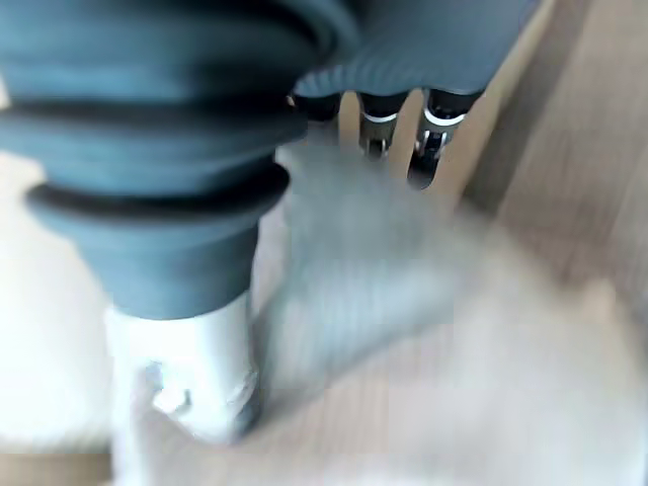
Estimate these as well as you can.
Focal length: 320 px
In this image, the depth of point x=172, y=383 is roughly 6.4 cm.
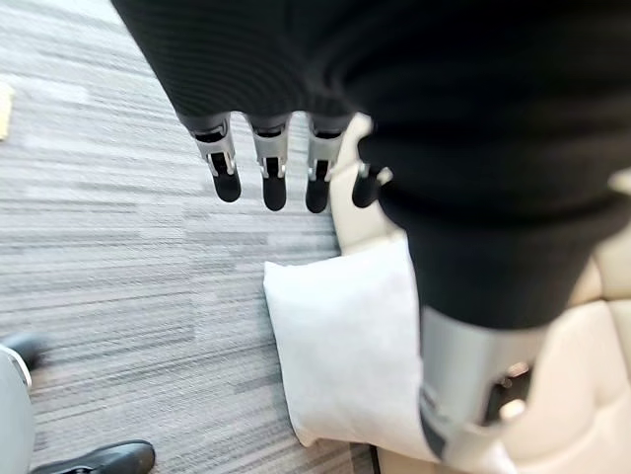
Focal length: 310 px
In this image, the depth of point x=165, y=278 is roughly 58.8 cm.
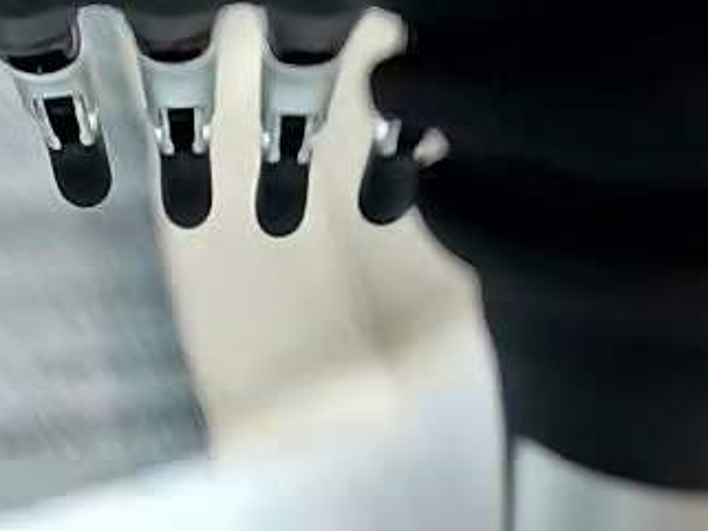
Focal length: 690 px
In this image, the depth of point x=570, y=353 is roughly 5.5 cm.
